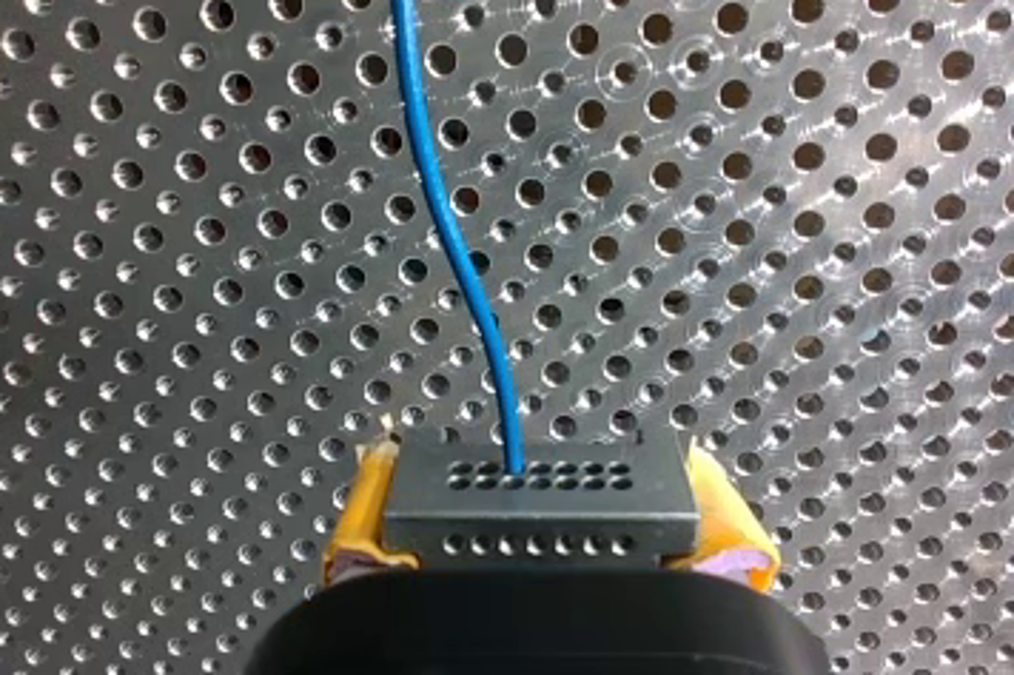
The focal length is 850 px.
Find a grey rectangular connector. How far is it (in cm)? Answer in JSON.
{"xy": [596, 511], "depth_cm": 10.6}
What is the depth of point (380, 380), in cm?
28.4
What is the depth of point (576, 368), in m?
0.278
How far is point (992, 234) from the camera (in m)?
0.254
